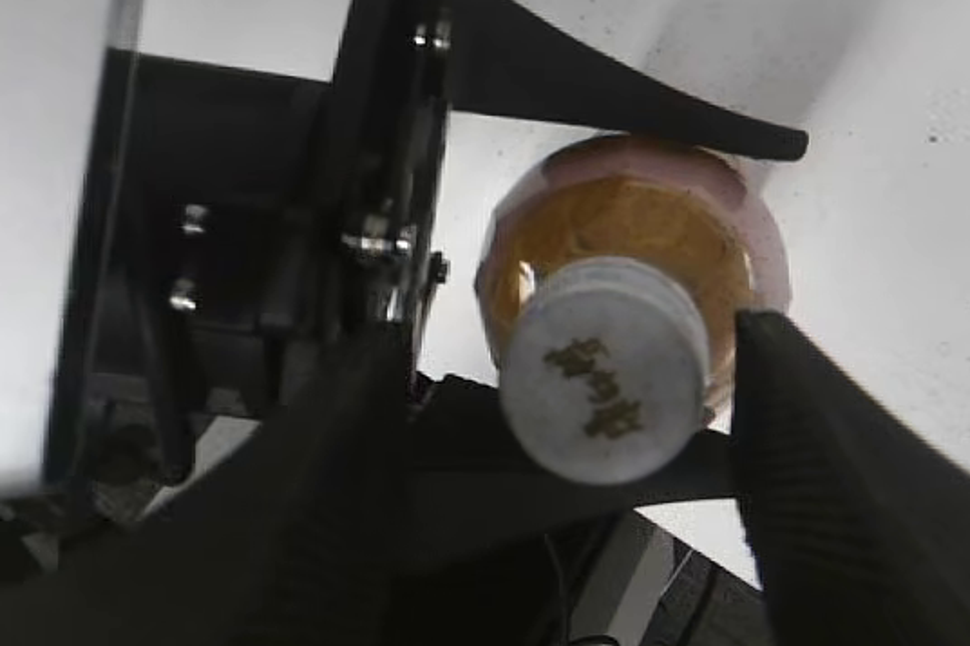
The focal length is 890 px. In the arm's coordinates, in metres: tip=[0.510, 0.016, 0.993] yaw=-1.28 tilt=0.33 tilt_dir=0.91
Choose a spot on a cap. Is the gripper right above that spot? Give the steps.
Cap: pixel (603, 368)
Where the gripper would land: (578, 377)
Error right in the picture ≈ 0.003 m
Error up in the picture ≈ 0.001 m
Picture right, in the arm's axes = (cos(yaw), sin(yaw)) = (cos(-1.28), sin(-1.28)) = (0.287, -0.958)
Picture up, in the arm's axes = (-sin(yaw), cos(yaw)) = (0.958, 0.287)
Move = error right * picture right + error up * picture up = 0.003 * (0.287, -0.958) + 0.001 * (0.958, 0.287) = (0.002, -0.003) m
Goal = tip + move = (0.510, 0.016) + (0.002, -0.003) = (0.512, 0.013) m
Distance to move = sqrt(0.002^2 + (-0.003)^2) = 0.004 m
Lined up (within 0.02 m)? 0.004 < 0.02, so yes
